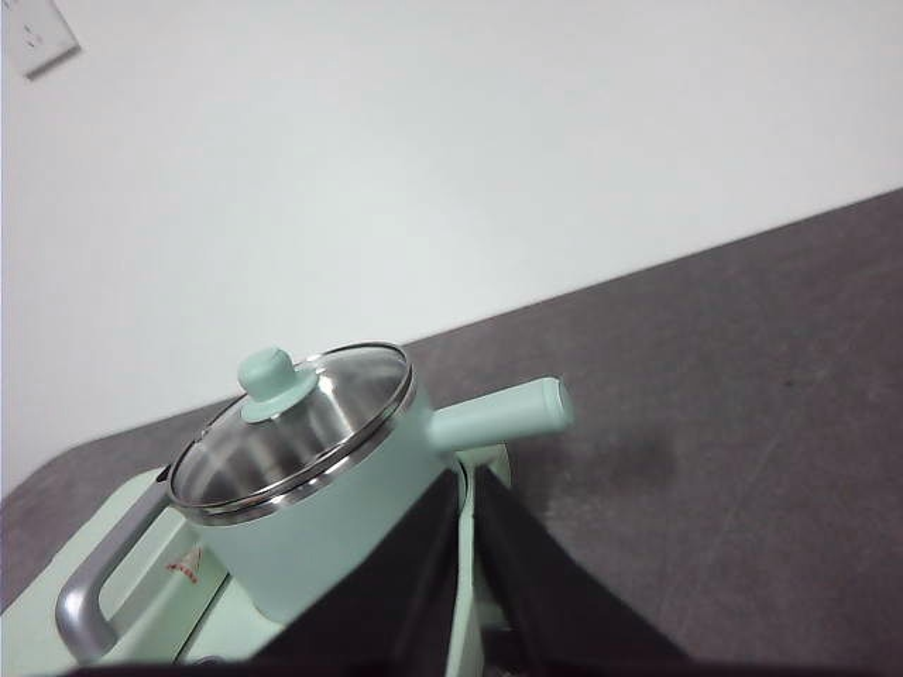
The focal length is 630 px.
To grasp the lid knob, the jaws have to slide left.
In the gripper's forward direction, the gap from the tips to the lid knob measures 23 cm.
